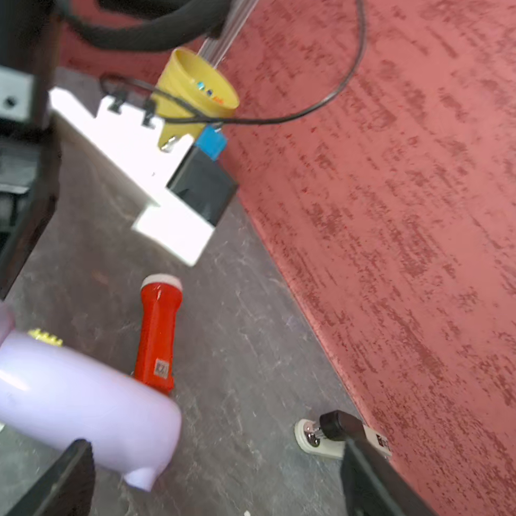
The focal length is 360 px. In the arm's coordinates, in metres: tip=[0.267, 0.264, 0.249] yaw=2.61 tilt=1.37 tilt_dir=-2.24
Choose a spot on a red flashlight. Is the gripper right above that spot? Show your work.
Red flashlight: pixel (160, 288)
Spot straight below the gripper: below the picture
Error right in the picture ≈ 0.051 m
Error up in the picture ≈ 0.238 m
Picture right, in the arm's axes = (cos(yaw), sin(yaw)) = (cos(2.61), sin(2.61)) = (-0.862, 0.507)
Picture up, in the arm's axes = (-sin(yaw), cos(yaw)) = (-0.507, -0.862)
Move = error right × picture right + error up × picture up = 0.051 × (-0.862, 0.507) + 0.238 × (-0.507, -0.862) = (-0.165, -0.179) m
Goal = tip + move = (0.267, 0.264) + (-0.165, -0.179) = (0.102, 0.085) m
Distance to move = √((-0.165)² + (-0.179)²) = 0.243 m
Lined up (within 0.02 m)? 0.243 ≥ 0.02, so no
